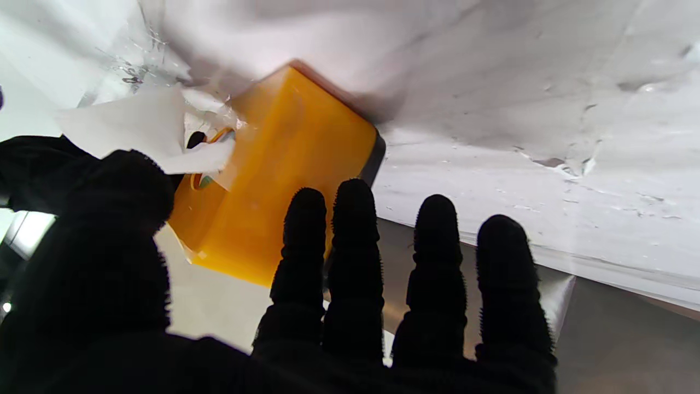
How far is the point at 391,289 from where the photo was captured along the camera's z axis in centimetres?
52.1

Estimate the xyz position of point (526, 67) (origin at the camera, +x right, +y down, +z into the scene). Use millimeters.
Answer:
(63, -47, 104)

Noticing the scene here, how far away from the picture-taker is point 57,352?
49 mm

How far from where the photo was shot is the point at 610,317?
1.330 feet

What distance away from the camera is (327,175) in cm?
16.2

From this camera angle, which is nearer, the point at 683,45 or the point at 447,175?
the point at 683,45

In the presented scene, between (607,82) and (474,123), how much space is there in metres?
0.057

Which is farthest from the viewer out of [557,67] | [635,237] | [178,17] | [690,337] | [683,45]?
[690,337]

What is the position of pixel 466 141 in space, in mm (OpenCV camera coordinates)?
(68, -34, 169)

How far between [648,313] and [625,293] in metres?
0.033

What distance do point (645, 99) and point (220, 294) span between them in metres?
0.714

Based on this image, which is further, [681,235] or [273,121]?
[681,235]

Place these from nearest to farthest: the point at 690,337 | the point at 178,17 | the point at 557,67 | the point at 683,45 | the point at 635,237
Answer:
the point at 683,45 < the point at 557,67 < the point at 178,17 < the point at 635,237 < the point at 690,337

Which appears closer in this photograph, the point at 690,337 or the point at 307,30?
the point at 307,30

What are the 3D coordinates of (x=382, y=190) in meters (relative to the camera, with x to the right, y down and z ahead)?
(0.042, -0.014, 0.352)

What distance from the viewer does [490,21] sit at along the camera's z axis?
92 millimetres

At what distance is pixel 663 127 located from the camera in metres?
0.106

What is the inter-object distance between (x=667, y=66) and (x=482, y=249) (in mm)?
75

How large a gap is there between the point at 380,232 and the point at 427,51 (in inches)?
18.45

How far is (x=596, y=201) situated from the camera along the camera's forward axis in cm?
18.0

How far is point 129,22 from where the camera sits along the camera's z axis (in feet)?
0.588

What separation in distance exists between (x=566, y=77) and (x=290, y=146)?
0.381 ft

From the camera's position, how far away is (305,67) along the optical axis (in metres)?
0.157
